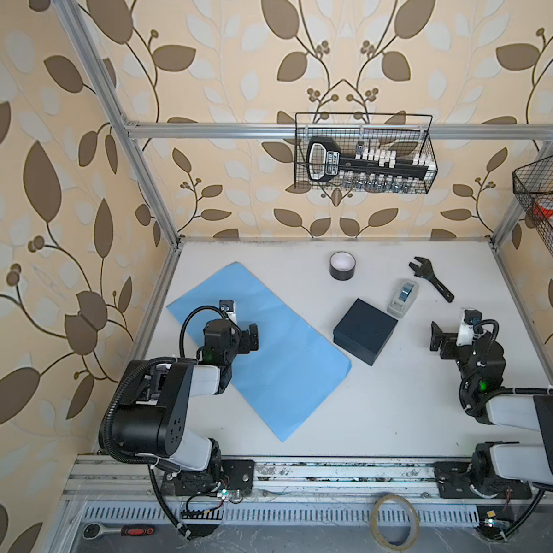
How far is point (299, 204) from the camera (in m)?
1.142
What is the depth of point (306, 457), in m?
0.788
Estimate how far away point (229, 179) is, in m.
1.070
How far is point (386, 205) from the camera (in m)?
1.148
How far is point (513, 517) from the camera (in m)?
0.709
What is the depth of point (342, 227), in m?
1.228
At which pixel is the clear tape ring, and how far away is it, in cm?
(411, 509), 68.0 cm
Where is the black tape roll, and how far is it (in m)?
(342, 263), 1.145 m
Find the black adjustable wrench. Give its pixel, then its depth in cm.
(425, 270), 112.7 cm
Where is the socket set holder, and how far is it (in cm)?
(369, 169), 85.8 cm
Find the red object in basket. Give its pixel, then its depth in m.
(542, 209), 0.815 m
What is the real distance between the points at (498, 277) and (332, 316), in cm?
57.9
